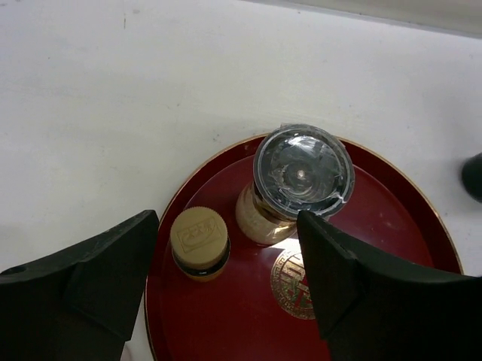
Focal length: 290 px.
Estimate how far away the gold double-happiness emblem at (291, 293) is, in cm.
26.8
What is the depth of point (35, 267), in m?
0.077
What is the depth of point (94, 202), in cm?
29.0
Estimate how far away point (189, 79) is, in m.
0.345
